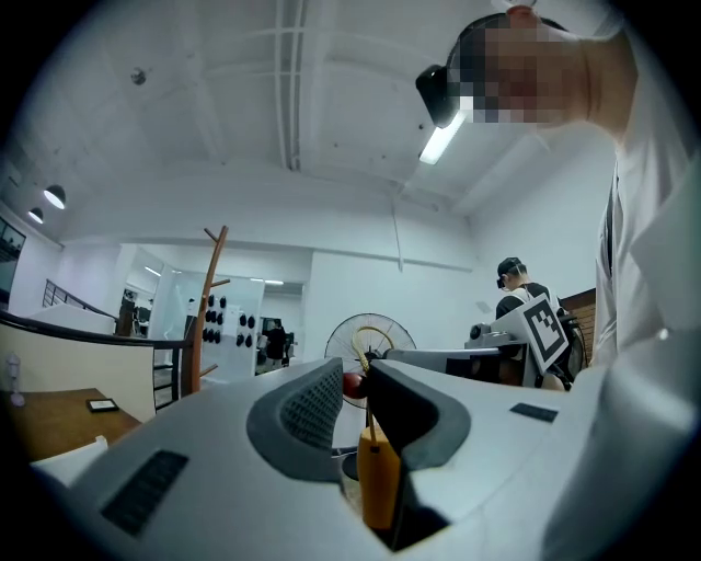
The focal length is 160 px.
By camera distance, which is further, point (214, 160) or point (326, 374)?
point (214, 160)

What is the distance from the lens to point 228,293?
10.541 ft

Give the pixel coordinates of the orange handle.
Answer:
(378, 482)

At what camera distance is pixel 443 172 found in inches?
78.19

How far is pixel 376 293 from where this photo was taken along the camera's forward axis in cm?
181.5

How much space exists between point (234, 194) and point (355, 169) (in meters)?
1.679

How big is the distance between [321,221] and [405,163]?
4.889 feet

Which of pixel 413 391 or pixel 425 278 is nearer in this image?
pixel 413 391

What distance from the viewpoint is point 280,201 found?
1921 mm

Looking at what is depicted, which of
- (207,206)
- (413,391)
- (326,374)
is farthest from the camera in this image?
(207,206)

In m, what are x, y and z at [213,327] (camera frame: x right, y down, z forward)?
(-2.977, 1.060, 2.892)

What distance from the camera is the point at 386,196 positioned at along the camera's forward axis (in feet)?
7.464

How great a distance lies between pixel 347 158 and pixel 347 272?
163.7 centimetres

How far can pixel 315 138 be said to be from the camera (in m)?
1.708

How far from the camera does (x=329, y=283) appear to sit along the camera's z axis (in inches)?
69.02

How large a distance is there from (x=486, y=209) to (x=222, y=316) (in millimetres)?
5374

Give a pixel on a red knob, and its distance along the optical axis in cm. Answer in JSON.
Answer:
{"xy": [354, 384], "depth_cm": 9.7}

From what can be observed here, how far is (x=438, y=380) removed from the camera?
0.217ft

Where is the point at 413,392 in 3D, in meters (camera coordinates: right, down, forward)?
(0.027, 0.050, 0.062)
